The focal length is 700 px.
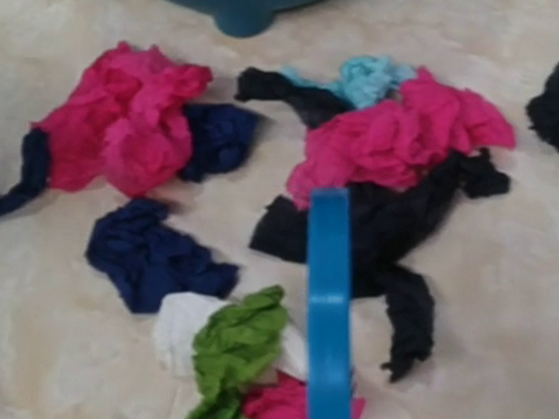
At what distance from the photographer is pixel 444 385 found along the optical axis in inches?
11.52

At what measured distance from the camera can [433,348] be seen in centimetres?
30.2

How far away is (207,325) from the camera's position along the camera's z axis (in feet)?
0.947

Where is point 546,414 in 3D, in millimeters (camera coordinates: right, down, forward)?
(115, 88, 280)

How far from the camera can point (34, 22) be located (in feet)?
1.469

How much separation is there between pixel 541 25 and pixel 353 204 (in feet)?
0.598

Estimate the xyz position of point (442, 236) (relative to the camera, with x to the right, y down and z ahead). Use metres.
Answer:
(0.079, 0.013, 0.331)

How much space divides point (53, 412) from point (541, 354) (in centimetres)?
22.4

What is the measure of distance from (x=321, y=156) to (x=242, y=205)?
51mm

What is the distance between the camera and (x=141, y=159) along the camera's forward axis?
33.1 cm

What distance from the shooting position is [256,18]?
1.324 feet

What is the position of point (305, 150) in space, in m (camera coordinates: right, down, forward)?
(0.012, -0.028, 0.336)

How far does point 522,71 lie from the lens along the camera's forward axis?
38.1 cm

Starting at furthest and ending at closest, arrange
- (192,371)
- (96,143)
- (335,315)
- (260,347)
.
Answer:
1. (96,143)
2. (192,371)
3. (260,347)
4. (335,315)

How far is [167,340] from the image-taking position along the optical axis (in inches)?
12.13

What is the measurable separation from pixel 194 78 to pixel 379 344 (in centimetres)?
16.4

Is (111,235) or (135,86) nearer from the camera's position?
(111,235)

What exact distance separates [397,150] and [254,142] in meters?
0.084

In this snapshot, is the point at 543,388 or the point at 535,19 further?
the point at 535,19

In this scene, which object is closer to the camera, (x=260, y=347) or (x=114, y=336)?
(x=260, y=347)

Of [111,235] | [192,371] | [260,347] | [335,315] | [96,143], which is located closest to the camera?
[335,315]

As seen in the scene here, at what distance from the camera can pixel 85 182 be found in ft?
1.207

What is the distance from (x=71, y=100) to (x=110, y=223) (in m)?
0.074
